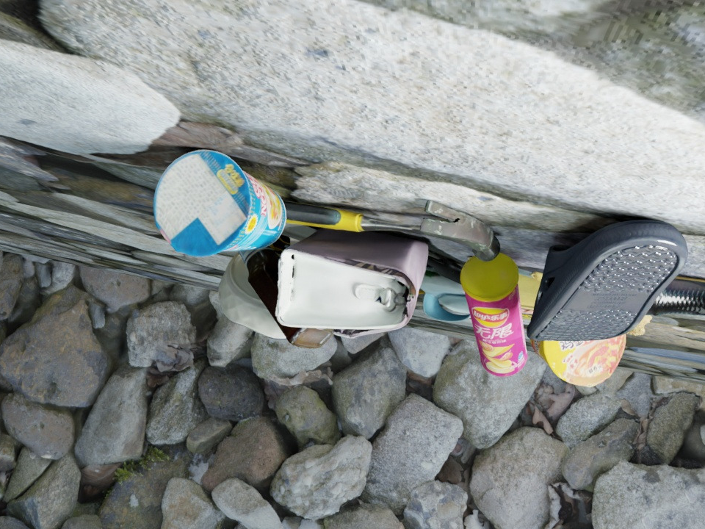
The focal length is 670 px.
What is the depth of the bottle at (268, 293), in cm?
83.4
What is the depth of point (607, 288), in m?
0.637
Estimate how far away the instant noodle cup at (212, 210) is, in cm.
66.5
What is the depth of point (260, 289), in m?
0.917
